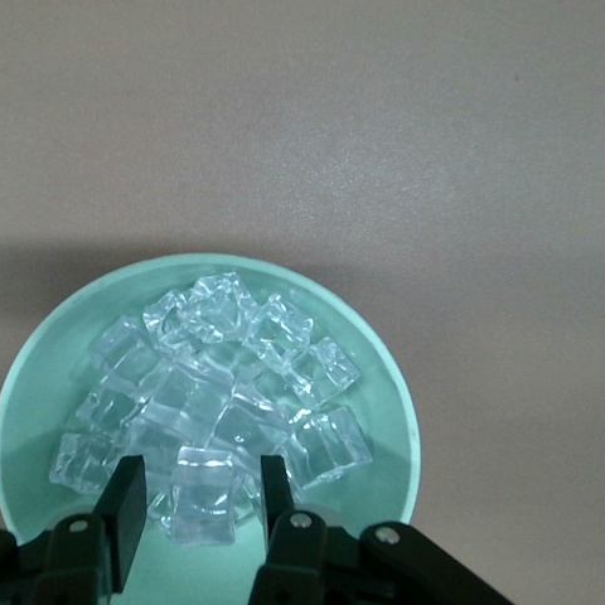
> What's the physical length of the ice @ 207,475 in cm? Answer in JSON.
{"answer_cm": 3.1}
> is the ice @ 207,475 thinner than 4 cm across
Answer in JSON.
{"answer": true}
